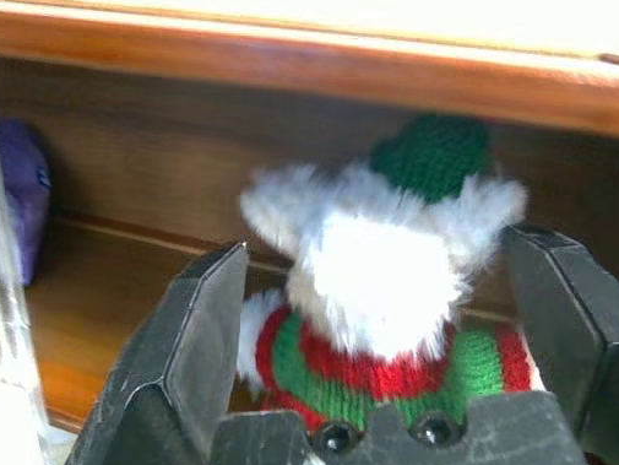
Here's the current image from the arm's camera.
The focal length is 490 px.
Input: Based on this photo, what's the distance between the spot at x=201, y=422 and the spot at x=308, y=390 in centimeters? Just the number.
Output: 10.3
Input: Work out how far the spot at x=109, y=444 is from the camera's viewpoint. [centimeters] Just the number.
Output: 6.3
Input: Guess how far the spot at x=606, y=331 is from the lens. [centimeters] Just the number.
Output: 7.0
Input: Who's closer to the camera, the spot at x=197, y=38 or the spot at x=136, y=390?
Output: spot at x=136, y=390
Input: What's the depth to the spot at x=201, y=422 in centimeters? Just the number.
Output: 7.9
